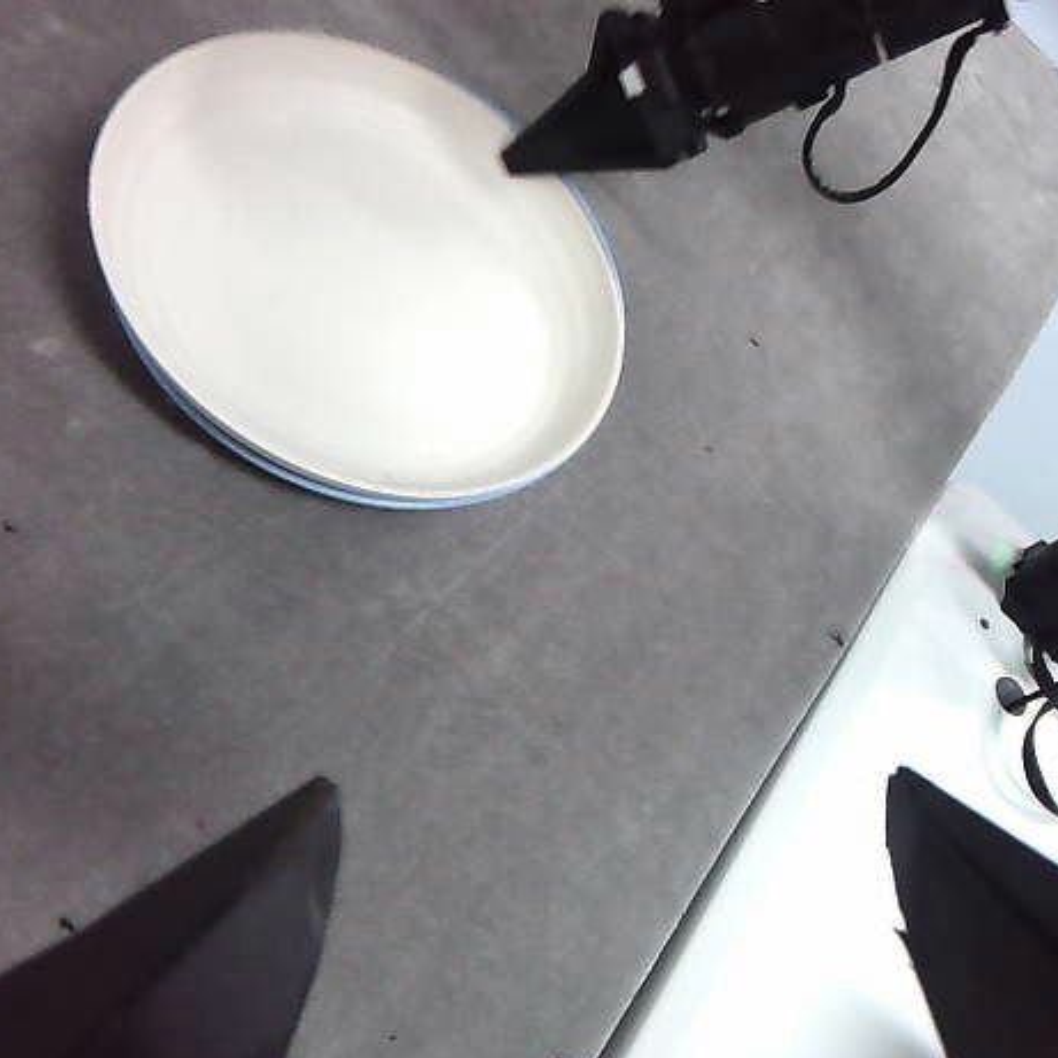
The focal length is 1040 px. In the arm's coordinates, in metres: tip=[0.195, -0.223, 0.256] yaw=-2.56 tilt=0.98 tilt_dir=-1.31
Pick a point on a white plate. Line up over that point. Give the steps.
White plate: pixel (382, 315)
Going straight down, the gripper lands at: (289, 1039)
Gap right in the image ~ -0.007 m (measured parallel to the ground, though from here the point appears right of the landing spot)
Gap up in the image ~ 0.268 m
Image right, in the arm's axes = (cos(yaw), sin(yaw)) = (cos(-2.56), sin(-2.56)) = (-0.836, -0.549)
Image up, in the arm's axes = (-sin(yaw), cos(yaw)) = (0.549, -0.836)
Move = gap right * image right + gap up * image up = -0.007 * (-0.836, -0.549) + 0.268 * (0.549, -0.836) = (0.153, -0.220) m
Goal = tip + move = (0.195, -0.223) + (0.153, -0.220) = (0.348, -0.443) m
Length of the move = sqrt(0.153**2 + (-0.220)**2) = 0.268 m
Lined up already (within 0.02 m)? 0.268 >= 0.02, so no
